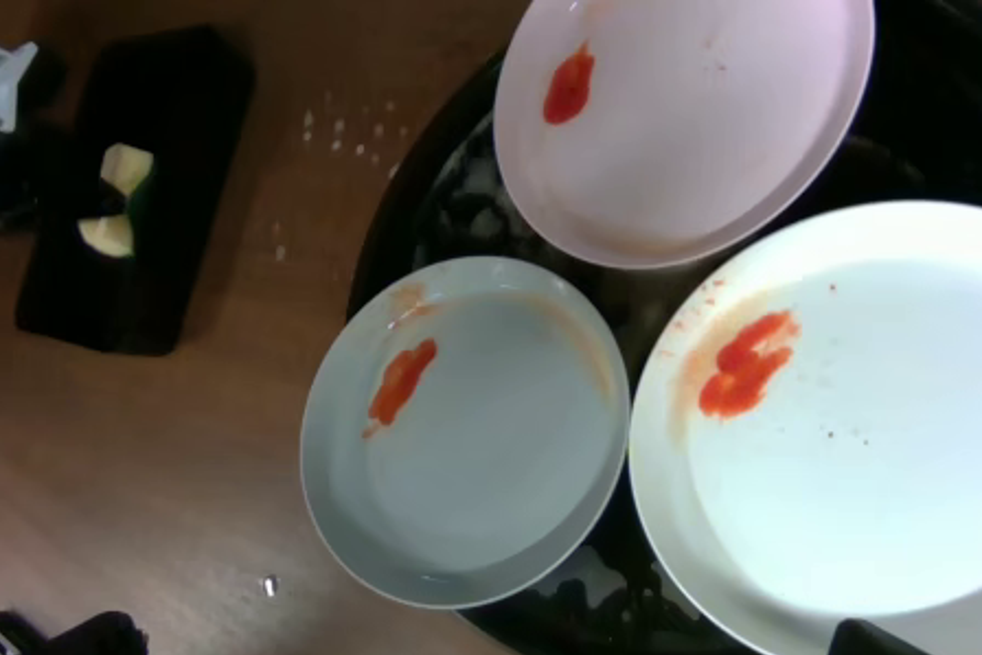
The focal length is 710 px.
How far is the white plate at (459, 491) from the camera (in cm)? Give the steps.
Actual size ≈ 18.5 cm
Opposite edges: (464, 259), (464, 605)
Size in the image = 605 - 259 = 346 px
Distance from the camera = focal length × actual size / size in the image = 710 × 18.5 / 346 = 38.0 cm
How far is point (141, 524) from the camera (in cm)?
53.5
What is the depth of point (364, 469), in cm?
40.6
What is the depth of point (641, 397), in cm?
33.0
